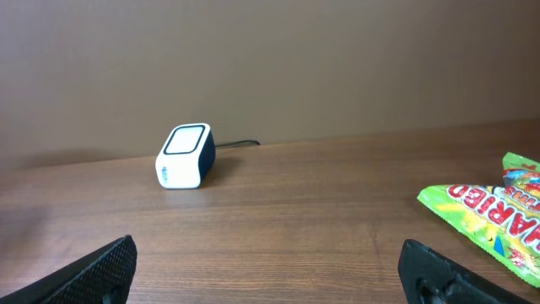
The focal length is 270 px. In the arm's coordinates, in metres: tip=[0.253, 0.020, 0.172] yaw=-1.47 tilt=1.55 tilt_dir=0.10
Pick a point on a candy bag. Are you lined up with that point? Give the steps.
Candy bag: pixel (492, 212)
Spot straight below the gripper: below the picture
Gap right in the picture ≈ 0.225 m
Gap up in the picture ≈ 0.168 m
Picture right, in the arm's axes = (cos(yaw), sin(yaw)) = (cos(-1.47), sin(-1.47)) = (0.101, -0.995)
Picture up, in the arm's axes = (-sin(yaw), cos(yaw)) = (0.995, 0.101)
Move = gap right · picture right + gap up · picture up = 0.225 · (0.101, -0.995) + 0.168 · (0.995, 0.101) = (0.190, -0.207) m
Target = tip + move = (0.253, 0.020) + (0.190, -0.207) = (0.443, -0.187) m
Length of the move = √(0.190² + (-0.207)²) = 0.281 m
Lined up (within 0.02 m)? 0.281 ≥ 0.02, so no
